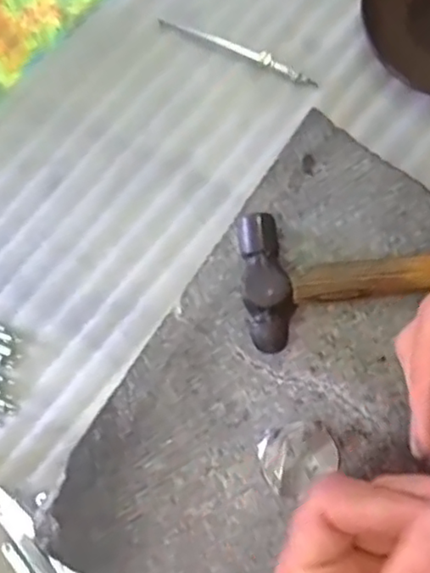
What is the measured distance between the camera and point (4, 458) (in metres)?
0.345

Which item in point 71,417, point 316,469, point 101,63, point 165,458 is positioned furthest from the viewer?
point 101,63

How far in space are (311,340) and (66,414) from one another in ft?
0.488

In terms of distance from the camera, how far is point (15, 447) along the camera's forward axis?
0.345m

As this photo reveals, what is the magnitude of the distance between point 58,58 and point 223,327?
215mm

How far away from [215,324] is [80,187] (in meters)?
0.136

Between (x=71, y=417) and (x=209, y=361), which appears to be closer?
(x=209, y=361)

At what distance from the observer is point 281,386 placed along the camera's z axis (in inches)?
11.29

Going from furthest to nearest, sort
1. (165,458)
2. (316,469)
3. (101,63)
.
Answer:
1. (101,63)
2. (165,458)
3. (316,469)

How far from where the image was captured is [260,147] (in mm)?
368

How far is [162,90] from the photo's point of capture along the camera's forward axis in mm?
375

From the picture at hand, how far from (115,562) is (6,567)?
0.089 meters

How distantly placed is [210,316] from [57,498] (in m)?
0.110

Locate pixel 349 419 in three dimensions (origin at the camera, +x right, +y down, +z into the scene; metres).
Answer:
(0.064, 0.063, 0.282)

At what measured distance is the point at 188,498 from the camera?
0.280 m

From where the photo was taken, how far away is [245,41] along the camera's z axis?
37.8cm

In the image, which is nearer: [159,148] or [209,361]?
[209,361]

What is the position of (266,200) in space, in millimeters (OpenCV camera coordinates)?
(26, -43, 302)

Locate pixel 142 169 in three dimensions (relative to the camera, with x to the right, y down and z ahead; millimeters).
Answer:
(-44, -71, 369)

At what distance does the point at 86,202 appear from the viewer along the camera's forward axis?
0.368 metres

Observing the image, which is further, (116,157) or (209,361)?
(116,157)

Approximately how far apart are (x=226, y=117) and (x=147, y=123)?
0.049 metres

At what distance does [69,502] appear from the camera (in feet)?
0.934
